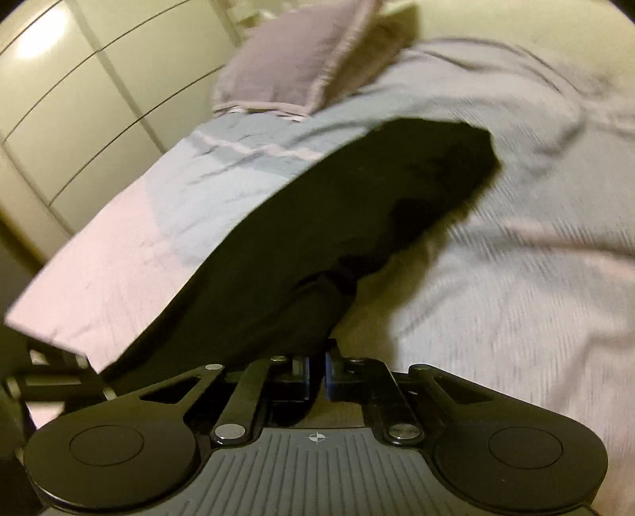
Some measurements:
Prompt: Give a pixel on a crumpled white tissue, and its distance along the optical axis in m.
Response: No crumpled white tissue in view

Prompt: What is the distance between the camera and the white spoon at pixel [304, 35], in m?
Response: Not in view

Prompt: Less than 0.09 m from the camera: is that where the pale grey herringbone quilt at pixel [516, 278] is?
Response: No

